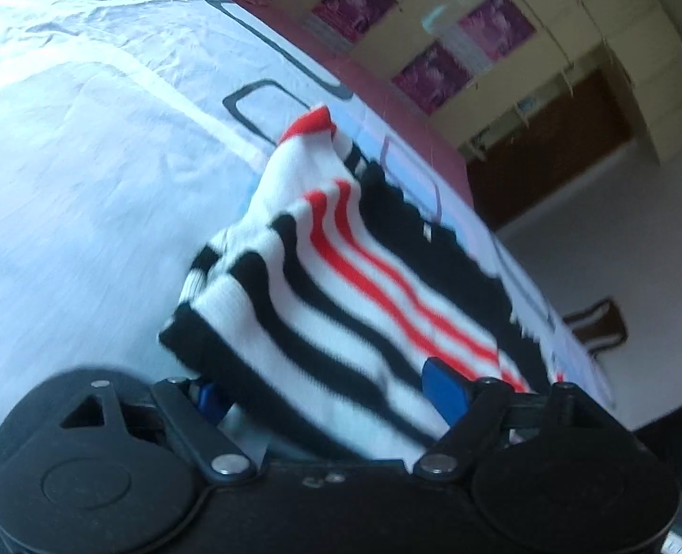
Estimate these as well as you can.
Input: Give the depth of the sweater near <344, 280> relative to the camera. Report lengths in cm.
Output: 19.5 cm
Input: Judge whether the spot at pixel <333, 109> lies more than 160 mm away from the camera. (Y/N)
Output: Y
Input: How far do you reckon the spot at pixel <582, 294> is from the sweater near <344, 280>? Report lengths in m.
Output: 2.813 m
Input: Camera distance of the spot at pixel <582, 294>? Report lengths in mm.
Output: 2278 mm
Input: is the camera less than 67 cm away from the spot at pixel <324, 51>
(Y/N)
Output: N
